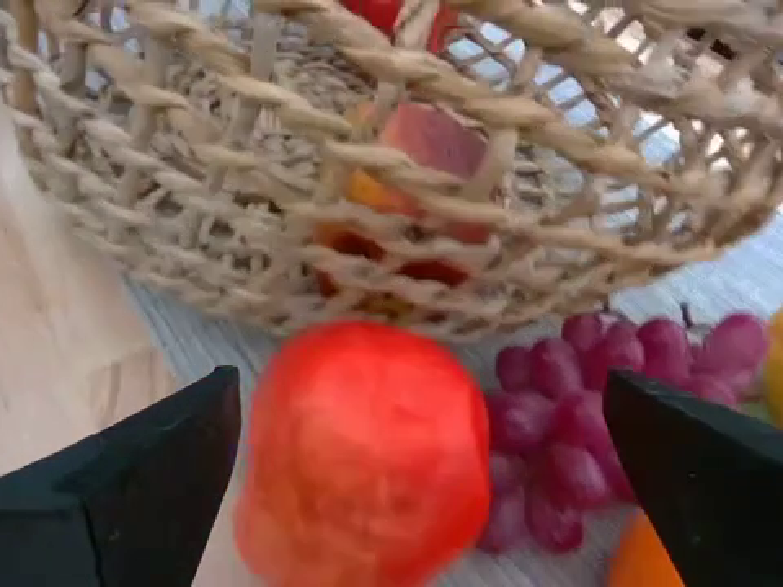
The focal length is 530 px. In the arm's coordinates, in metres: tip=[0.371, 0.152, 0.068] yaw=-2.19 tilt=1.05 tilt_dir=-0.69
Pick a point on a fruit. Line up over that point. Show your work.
Fruit: pixel (364, 504)
Going straight down, the gripper lands at: (423, 410)
Offset right in the picture ≈ -0.012 m
Offset up in the picture ≈ -0.020 m
Picture right, in the arm's axes = (cos(yaw), sin(yaw)) = (cos(-2.19), sin(-2.19)) = (-0.580, -0.814)
Picture up, in the arm's axes = (-sin(yaw), cos(yaw)) = (0.814, -0.580)
Move = offset right × picture right + offset up × picture up = -0.012 × (-0.580, -0.814) + (-0.020) × (0.814, -0.580) = (-0.009, 0.021) m
Goal = tip + move = (0.371, 0.152) + (-0.009, 0.021) = (0.362, 0.173) m
Length of the move = √((-0.009)² + 0.021²) = 0.023 m
Lined up to begin with (within 0.02 m)? 0.023 ≥ 0.02, so no
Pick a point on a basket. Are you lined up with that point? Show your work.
Basket: pixel (198, 145)
Going straight down, the gripper lands at: (423, 410)
Offset right in the picture ≈ -0.060 m
Offset up in the picture ≈ 0.059 m
Picture right, in the arm's axes = (cos(yaw), sin(yaw)) = (cos(-2.19), sin(-2.19)) = (-0.580, -0.814)
Picture up, in the arm's axes = (-sin(yaw), cos(yaw)) = (0.814, -0.580)
Move = offset right × picture right + offset up × picture up = -0.060 × (-0.580, -0.814) + 0.059 × (0.814, -0.580) = (0.083, 0.015) m
Goal = tip + move = (0.371, 0.152) + (0.083, 0.015) = (0.454, 0.167) m
Length of the move = √(0.083² + 0.015²) = 0.084 m
Lined up (within 0.02 m)? 0.084 ≥ 0.02, so no
